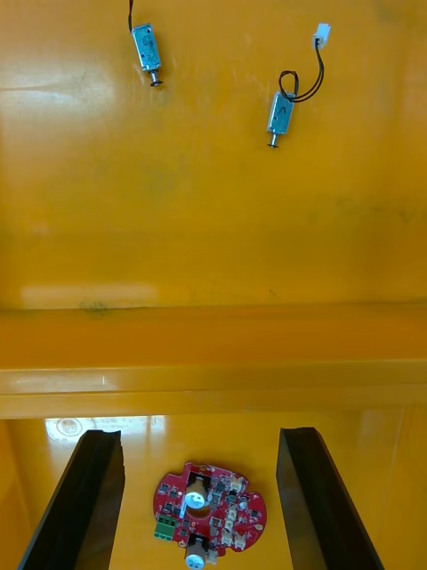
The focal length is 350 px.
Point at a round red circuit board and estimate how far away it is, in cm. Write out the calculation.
Pixel: (209, 517)
Edges: (166, 475), (246, 549)
Size in the image = sqrt((246 - 166)**2 + (549 - 475)**2) = 109 px
True size ~ 8.8 cm
Distance from the camera = focal length * true size / size in the image = 350 * 8.8 / 109 = 28.3 cm
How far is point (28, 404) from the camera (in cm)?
17.8
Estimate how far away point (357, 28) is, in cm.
18.7
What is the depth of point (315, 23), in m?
0.186
